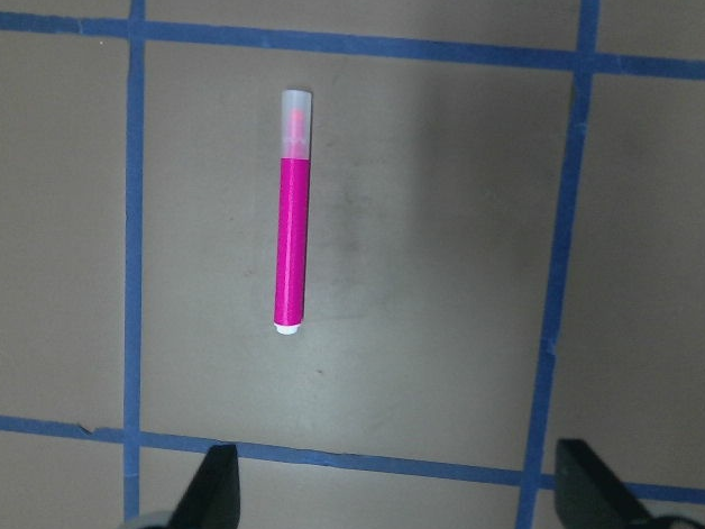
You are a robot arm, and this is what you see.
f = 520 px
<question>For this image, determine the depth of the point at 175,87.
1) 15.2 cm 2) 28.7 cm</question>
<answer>2) 28.7 cm</answer>
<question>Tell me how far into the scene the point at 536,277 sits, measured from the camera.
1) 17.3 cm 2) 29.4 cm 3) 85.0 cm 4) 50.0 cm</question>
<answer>2) 29.4 cm</answer>
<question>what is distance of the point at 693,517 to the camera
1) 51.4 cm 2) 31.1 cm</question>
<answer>2) 31.1 cm</answer>
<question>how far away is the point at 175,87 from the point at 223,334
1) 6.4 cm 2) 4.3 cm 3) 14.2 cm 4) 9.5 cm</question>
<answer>3) 14.2 cm</answer>
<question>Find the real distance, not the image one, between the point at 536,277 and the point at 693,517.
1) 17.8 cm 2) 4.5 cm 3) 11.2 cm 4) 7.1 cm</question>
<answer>1) 17.8 cm</answer>
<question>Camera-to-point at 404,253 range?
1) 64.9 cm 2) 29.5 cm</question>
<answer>2) 29.5 cm</answer>
